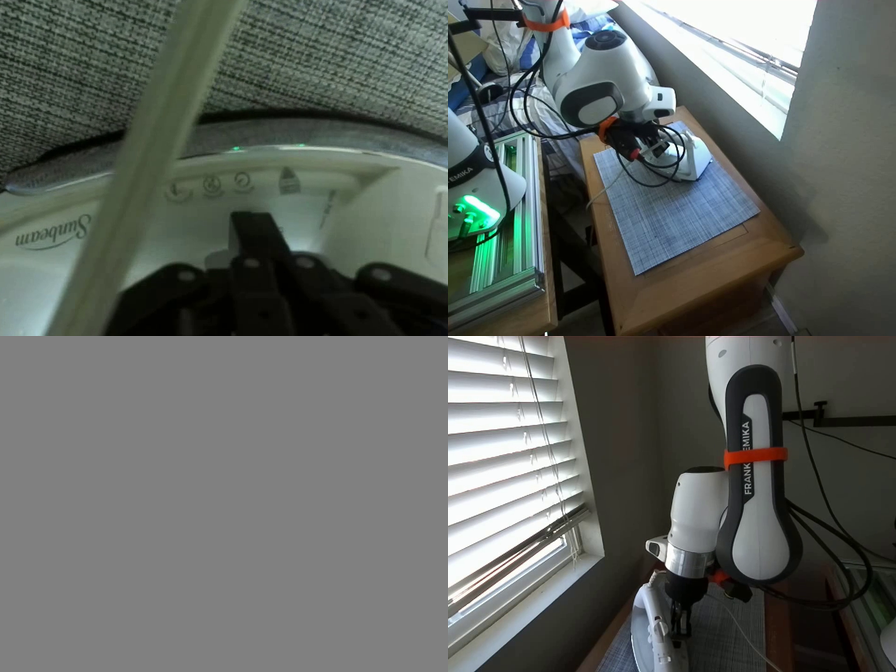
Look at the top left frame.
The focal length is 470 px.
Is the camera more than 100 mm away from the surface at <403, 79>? yes
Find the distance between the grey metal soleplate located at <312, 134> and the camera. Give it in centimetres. approximately 18.5 cm
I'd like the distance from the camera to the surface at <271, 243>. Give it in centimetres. approximately 14.5 cm
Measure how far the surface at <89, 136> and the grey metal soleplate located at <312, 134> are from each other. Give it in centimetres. approximately 9.3 cm
